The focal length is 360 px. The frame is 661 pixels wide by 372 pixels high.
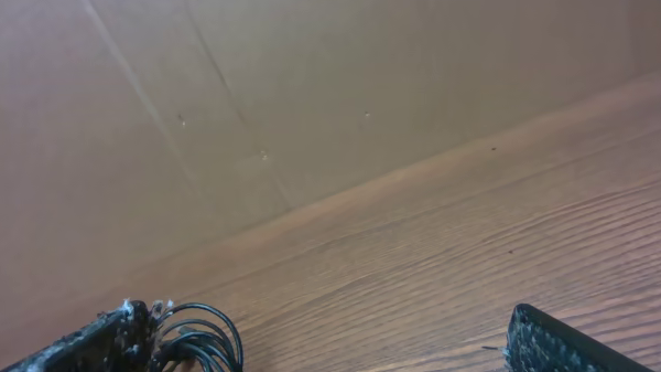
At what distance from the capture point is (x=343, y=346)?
1.087 feet

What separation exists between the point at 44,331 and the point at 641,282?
2.933 ft

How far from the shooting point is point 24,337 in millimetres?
690

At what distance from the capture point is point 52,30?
566 mm

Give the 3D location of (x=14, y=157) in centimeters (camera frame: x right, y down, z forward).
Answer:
(-56.8, -5.1, 64.7)

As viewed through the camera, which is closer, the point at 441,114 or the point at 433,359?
the point at 433,359

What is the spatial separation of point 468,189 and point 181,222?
1.704ft

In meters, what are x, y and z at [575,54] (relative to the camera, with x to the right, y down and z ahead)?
(0.376, -0.201, 0.539)

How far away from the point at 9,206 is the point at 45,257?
0.389 ft

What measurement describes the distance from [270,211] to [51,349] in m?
0.605

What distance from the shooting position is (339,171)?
63.1cm

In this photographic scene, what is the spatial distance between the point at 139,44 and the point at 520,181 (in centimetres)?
59.4

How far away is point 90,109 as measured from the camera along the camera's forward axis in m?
0.611

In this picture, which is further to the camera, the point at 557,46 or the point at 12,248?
the point at 12,248

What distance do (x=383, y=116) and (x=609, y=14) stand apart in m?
0.358

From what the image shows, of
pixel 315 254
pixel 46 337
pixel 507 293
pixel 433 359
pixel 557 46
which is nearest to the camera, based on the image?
pixel 433 359

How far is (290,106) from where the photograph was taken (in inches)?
23.37

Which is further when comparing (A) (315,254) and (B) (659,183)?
(A) (315,254)

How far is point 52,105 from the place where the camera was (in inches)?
24.02

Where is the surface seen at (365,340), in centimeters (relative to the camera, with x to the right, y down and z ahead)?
(3.2, 14.2, 32.5)

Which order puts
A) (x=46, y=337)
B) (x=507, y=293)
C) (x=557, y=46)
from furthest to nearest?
(x=46, y=337)
(x=557, y=46)
(x=507, y=293)

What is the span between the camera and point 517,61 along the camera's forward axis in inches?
21.56

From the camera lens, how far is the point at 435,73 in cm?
56.1
